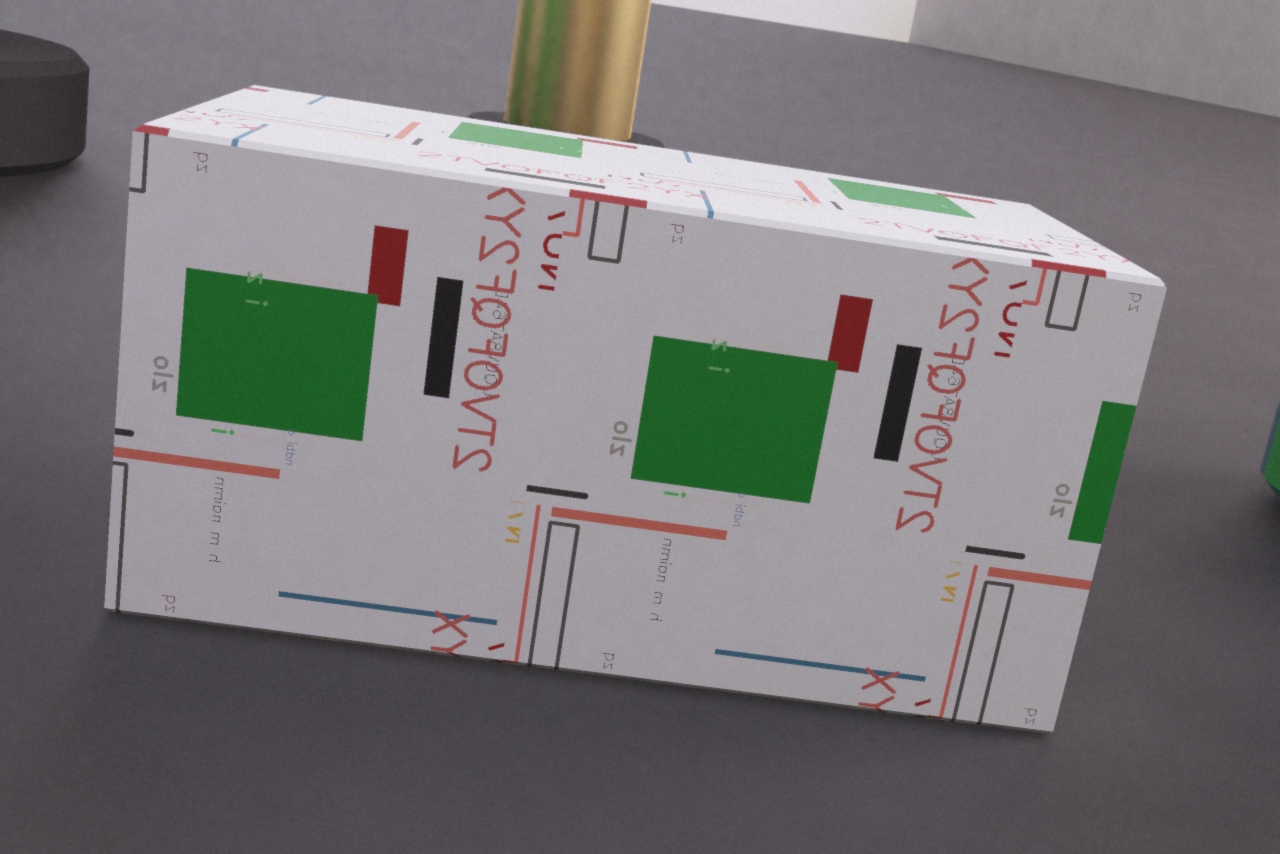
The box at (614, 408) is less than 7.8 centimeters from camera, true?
No
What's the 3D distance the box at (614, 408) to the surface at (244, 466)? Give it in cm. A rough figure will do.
A straight line from the box at (614, 408) to the surface at (244, 466) would be 5 centimeters long.
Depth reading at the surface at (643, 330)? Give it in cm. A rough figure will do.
The distance from the camera to the surface at (643, 330) is 19 centimeters.
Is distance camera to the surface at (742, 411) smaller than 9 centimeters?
No
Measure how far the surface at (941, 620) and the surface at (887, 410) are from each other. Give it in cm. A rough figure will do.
Measured in 3D, the distance from the surface at (941, 620) to the surface at (887, 410) is 3 centimeters.
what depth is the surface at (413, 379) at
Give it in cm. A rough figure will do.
Seen from the camera, the surface at (413, 379) lies at a depth of 19 centimeters.
